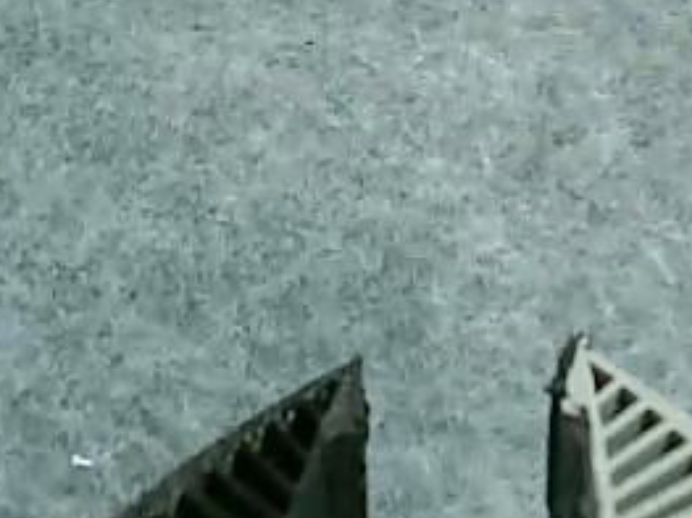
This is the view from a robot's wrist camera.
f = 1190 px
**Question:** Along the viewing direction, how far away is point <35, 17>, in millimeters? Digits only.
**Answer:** 212

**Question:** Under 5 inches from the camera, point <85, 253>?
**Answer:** No

